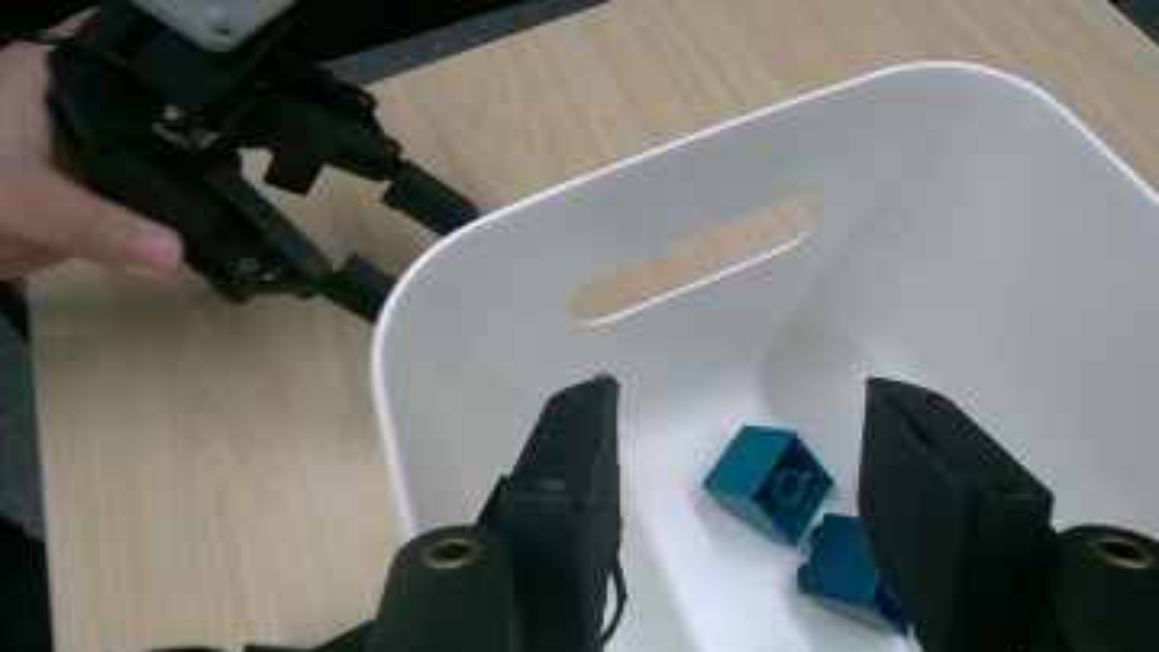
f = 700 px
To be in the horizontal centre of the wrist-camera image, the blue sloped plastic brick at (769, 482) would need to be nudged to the left.
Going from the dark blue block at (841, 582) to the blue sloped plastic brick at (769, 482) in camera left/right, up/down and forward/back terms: 2.3 cm to the left, 3.3 cm up and 1.4 cm forward.
